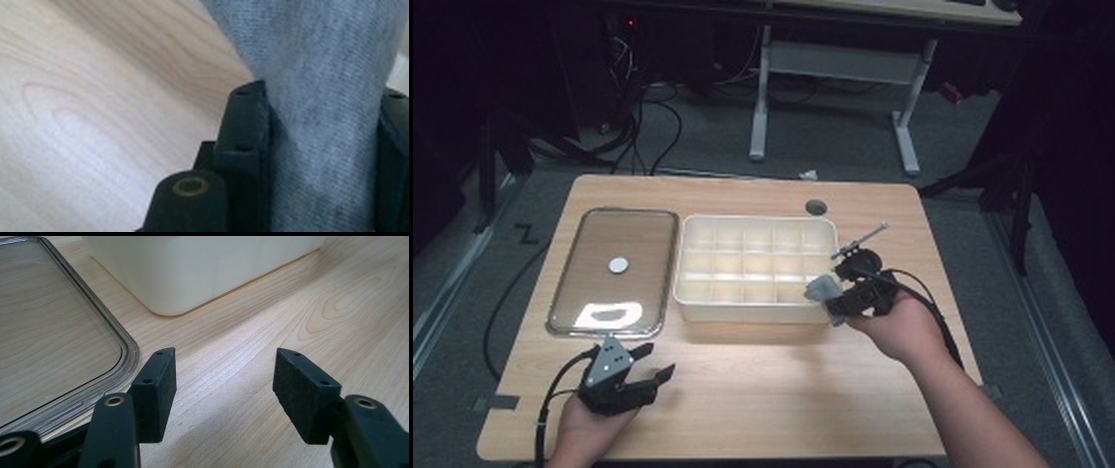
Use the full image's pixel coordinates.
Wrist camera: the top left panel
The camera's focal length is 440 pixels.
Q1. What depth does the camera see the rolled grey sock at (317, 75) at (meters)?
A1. Around 0.083 m

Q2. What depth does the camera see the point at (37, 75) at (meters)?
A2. Around 0.242 m

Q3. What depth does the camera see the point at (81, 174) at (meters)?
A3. Around 0.233 m

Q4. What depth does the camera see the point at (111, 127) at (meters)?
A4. Around 0.232 m

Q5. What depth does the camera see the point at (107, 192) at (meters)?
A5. Around 0.230 m

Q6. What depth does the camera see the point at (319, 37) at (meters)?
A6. Around 0.082 m

